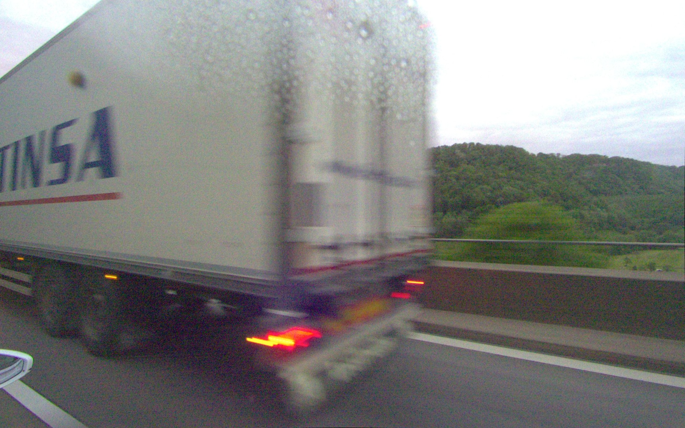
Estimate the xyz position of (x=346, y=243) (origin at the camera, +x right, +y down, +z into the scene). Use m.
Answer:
(0.02, 0.13, 2.11)

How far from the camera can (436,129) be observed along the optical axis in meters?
2.95

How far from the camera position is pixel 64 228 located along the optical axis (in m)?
4.47

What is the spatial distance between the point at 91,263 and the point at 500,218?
71.3 feet

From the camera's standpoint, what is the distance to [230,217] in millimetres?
2660

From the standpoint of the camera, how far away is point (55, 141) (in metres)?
4.58

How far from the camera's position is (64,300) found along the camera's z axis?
4.62 metres

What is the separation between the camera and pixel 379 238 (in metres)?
1.99

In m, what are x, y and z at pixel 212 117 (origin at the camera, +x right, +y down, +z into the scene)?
(-1.03, -0.79, 2.77)

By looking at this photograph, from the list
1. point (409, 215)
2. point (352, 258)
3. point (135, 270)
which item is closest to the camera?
point (352, 258)

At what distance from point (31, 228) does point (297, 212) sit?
5120 millimetres

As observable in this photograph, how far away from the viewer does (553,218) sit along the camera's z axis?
17423 mm

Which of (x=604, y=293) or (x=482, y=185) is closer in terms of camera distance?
(x=482, y=185)

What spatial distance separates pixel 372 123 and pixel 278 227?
938 mm

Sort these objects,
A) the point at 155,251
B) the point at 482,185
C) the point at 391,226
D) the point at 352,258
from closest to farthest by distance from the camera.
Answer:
the point at 352,258
the point at 391,226
the point at 155,251
the point at 482,185

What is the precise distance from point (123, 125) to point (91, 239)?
1.40 metres

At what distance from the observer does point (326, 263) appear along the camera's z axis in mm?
2160

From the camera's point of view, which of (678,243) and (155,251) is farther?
(678,243)

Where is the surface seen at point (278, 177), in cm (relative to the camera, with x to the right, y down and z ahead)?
(-44, -29, 240)

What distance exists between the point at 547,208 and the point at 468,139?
17465 mm

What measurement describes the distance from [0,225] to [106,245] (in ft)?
13.0

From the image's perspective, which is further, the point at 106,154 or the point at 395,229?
the point at 106,154

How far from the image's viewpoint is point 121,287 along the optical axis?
3697 millimetres
